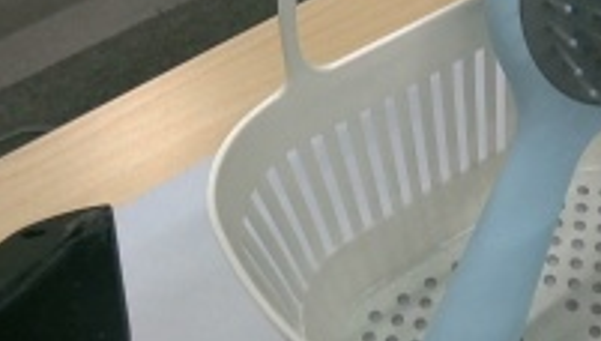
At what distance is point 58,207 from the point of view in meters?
0.344

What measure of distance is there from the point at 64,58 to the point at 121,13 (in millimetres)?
183

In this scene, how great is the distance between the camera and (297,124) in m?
0.181

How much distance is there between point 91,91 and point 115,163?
1.227 m

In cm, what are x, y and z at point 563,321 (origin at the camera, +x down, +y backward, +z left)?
(5.3, -21.6, -9.2)

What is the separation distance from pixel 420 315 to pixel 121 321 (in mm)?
159

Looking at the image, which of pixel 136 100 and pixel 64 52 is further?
pixel 64 52

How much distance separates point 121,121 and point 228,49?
75 mm

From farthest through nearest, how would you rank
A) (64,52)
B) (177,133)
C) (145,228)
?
(64,52)
(177,133)
(145,228)

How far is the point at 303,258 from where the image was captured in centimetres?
21.0

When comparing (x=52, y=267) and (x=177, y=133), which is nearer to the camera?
(x=52, y=267)

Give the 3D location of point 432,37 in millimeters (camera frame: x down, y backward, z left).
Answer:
(-39, -187, -39)

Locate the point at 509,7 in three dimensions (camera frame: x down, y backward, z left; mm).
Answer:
(-39, -149, -50)

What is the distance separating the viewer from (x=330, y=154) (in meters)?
0.195

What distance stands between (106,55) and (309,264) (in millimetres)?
1478

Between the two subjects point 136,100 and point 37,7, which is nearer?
point 136,100

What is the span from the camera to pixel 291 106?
176 millimetres

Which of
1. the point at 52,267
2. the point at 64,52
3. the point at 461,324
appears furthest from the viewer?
the point at 64,52

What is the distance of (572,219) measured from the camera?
0.240 m

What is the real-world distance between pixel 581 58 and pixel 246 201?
9.2 cm

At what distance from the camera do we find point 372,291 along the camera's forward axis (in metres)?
0.241

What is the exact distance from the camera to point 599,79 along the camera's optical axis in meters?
0.153

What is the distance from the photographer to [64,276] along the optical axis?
0.265 feet
